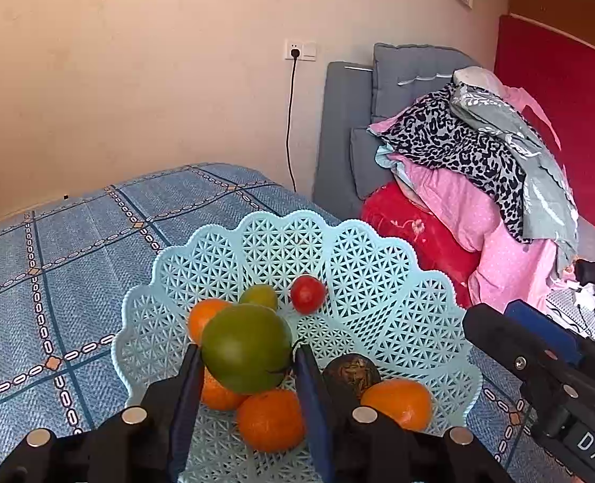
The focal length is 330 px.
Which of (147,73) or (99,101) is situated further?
(147,73)

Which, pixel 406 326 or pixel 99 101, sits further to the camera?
pixel 99 101

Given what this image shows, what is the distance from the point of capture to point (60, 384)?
164mm

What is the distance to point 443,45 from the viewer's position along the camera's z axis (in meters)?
1.834

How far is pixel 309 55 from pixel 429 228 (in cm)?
87.6

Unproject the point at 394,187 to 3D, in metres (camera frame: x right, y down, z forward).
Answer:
(0.431, -0.243, 1.383)

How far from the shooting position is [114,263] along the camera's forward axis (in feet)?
0.884

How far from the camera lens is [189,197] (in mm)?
385

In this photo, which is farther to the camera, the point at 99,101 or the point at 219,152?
the point at 219,152

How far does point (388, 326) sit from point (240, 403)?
0.123 metres

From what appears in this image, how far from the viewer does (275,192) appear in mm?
413

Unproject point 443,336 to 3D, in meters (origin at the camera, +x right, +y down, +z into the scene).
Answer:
(0.100, 0.060, 0.196)

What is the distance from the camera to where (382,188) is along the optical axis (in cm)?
141.5

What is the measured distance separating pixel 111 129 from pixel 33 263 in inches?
31.52

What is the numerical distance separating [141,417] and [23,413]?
16.8 centimetres

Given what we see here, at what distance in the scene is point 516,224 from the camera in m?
0.926

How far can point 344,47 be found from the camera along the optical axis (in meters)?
1.337

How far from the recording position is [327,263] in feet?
0.864

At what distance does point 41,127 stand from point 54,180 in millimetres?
188

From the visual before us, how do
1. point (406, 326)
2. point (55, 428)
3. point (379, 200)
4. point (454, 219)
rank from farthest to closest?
point (379, 200) → point (454, 219) → point (406, 326) → point (55, 428)

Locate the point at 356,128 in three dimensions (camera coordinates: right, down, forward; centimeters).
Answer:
(26.8, -49.3, 135.9)

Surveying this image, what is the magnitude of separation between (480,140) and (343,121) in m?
0.618

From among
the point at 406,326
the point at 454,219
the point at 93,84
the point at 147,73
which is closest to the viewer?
the point at 406,326
